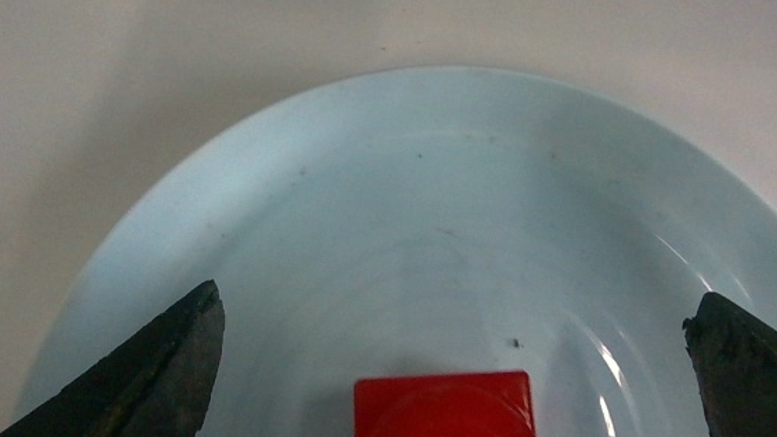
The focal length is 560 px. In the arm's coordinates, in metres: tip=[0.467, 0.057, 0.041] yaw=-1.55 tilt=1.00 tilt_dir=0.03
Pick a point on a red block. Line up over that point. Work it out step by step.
Red block: at (450, 436)
Spot straight below the gripper: (446, 339)
Offset right in the image ~ -0.002 m
Offset up in the image ~ -0.023 m
Image right, in the arm's axes = (cos(yaw), sin(yaw)) = (cos(-1.55), sin(-1.55)) = (0.021, -1.000)
Image up, in the arm's axes = (-sin(yaw), cos(yaw)) = (1.000, 0.021)
Move = offset right * image right + offset up * image up = -0.002 * (0.021, -1.000) + (-0.023) * (1.000, 0.021) = (-0.023, 0.002) m
Target = tip + move = (0.467, 0.057) + (-0.023, 0.002) = (0.444, 0.059) m
Length of the move = sqrt((-0.023)**2 + 0.002**2) = 0.023 m
Lined up already (within 0.02 m)? 0.023 >= 0.02, so no
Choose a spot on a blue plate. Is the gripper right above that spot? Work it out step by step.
Blue plate: at (437, 193)
Spot straight below the gripper: (446, 339)
Offset right in the image ~ -0.002 m
Offset up in the image ~ 0.037 m
Image right, in the arm's axes = (cos(yaw), sin(yaw)) = (cos(-1.55), sin(-1.55)) = (0.021, -1.000)
Image up, in the arm's axes = (-sin(yaw), cos(yaw)) = (1.000, 0.021)
Move = offset right * image right + offset up * image up = -0.002 * (0.021, -1.000) + 0.037 * (1.000, 0.021) = (0.037, 0.003) m
Target = tip + move = (0.467, 0.057) + (0.037, 0.003) = (0.504, 0.060) m
Length of the move = sqrt(0.037**2 + 0.003**2) = 0.037 m
Lined up (within 0.02 m)? 0.037 >= 0.02, so no
